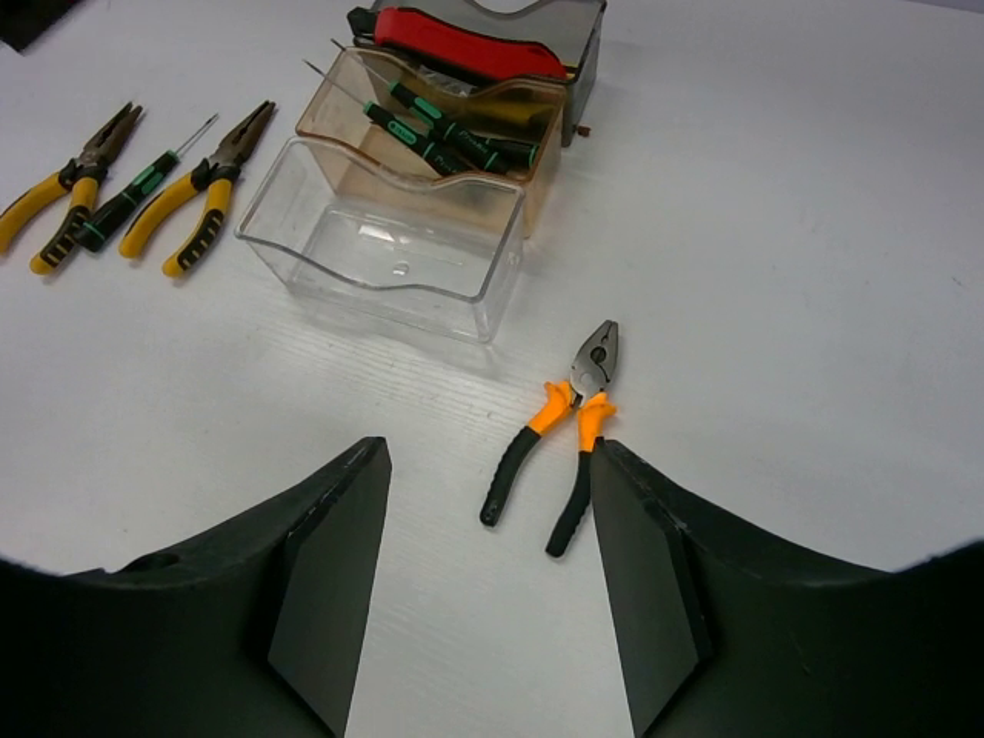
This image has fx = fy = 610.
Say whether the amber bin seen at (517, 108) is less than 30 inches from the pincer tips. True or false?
true
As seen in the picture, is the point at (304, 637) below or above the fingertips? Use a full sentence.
In the picture, the point at (304, 637) is below the fingertips.
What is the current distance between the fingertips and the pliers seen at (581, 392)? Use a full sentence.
Measured from the fingertips, the pliers seen at (581, 392) are 8.5 inches away.
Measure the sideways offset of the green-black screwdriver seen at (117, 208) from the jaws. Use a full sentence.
Lining my fingers up with the green-black screwdriver seen at (117, 208) takes a sideways move of 10.8 inches to the left.
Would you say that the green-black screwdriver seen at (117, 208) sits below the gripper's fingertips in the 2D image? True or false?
False.
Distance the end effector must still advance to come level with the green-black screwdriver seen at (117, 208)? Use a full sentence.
The approach-axis offset between the TCP and the green-black screwdriver seen at (117, 208) is 11.6 inches.
